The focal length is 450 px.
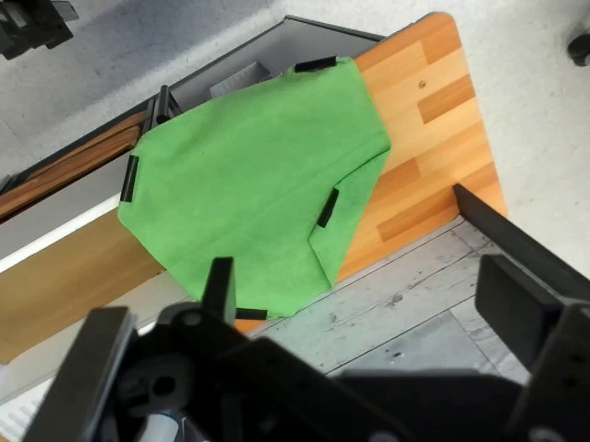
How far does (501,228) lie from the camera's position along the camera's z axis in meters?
0.45

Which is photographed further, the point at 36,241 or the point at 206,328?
the point at 36,241

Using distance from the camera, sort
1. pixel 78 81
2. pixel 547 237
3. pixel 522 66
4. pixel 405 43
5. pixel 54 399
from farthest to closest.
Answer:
pixel 547 237
pixel 522 66
pixel 78 81
pixel 405 43
pixel 54 399

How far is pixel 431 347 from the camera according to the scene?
440 millimetres

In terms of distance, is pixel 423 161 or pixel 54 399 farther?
pixel 423 161

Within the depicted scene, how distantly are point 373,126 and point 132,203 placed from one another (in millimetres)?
261

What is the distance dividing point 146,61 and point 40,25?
0.66 metres

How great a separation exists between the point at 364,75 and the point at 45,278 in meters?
0.47

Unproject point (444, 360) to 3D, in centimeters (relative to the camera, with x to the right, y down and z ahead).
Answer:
(13.8, 13.0, 42.3)

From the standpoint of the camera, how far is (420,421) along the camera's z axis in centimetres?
8.3

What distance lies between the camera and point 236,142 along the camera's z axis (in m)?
0.47

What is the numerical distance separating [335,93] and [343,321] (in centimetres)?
25.1

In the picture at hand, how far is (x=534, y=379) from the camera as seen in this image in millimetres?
87

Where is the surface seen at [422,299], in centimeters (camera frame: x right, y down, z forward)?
(13.6, 8.4, 48.7)

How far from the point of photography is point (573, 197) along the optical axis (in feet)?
4.27

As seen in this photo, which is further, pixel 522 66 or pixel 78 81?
pixel 522 66

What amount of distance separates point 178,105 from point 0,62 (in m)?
0.44

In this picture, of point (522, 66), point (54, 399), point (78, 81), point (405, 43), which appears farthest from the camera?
point (522, 66)

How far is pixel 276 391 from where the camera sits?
3.27 inches

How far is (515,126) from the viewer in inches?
45.20

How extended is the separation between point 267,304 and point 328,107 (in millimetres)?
250

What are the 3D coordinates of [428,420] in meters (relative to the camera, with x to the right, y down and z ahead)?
(0.025, 0.037, 0.085)

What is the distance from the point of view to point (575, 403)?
3.16 inches
